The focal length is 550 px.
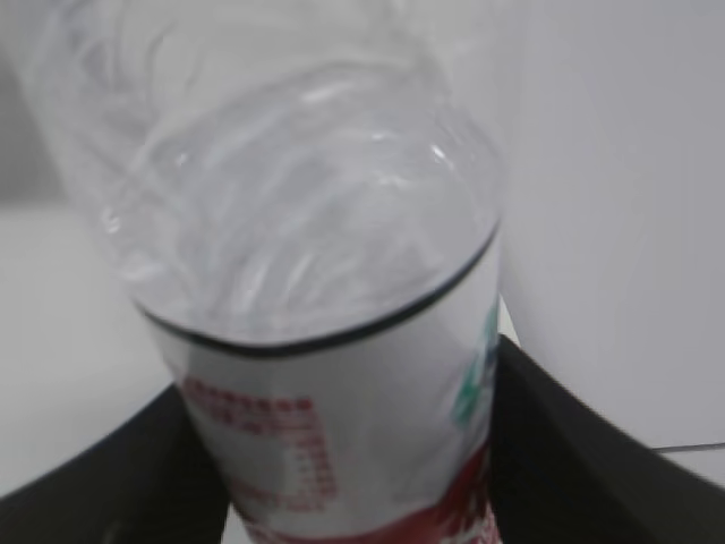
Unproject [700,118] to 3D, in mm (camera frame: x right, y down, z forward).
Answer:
(179, -71, 299)

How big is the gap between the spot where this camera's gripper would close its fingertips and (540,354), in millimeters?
297

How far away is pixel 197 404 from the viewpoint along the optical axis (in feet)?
0.291

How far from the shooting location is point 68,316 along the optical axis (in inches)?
8.42

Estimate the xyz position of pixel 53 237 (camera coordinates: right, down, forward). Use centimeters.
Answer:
(-12.2, -0.6, 22.0)

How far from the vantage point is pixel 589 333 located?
0.360m

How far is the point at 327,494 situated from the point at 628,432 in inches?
13.14

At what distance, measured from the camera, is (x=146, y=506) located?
0.215 feet

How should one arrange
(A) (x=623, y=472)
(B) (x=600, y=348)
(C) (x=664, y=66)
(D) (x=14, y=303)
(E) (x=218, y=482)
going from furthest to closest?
(B) (x=600, y=348), (C) (x=664, y=66), (D) (x=14, y=303), (E) (x=218, y=482), (A) (x=623, y=472)

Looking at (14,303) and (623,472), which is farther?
(14,303)

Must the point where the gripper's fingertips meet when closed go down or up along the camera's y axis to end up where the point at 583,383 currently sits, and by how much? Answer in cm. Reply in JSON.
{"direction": "down", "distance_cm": 6.1}

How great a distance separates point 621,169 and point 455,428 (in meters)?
0.297

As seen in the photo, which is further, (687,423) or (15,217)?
(687,423)

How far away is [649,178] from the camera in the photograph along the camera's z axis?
1.056ft

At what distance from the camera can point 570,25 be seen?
1.121 feet

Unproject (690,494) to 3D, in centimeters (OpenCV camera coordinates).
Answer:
(3.7, 2.8, 6.4)

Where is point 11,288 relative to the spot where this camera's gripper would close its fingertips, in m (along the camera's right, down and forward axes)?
(-0.128, -0.012, 0.084)

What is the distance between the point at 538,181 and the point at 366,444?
12.94 inches

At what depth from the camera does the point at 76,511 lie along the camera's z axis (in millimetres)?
63

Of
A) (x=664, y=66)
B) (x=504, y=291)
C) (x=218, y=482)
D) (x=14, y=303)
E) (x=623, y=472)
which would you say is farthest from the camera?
(x=504, y=291)

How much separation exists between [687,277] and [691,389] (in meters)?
0.065

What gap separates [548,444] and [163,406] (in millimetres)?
58

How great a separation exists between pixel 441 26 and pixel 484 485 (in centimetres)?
33.8

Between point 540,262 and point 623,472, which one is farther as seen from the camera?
point 540,262

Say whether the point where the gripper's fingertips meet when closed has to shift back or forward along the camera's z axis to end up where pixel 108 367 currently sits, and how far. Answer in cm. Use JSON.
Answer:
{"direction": "forward", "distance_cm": 9.5}

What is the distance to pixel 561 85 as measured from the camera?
351 mm

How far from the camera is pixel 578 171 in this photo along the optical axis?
35.1 centimetres
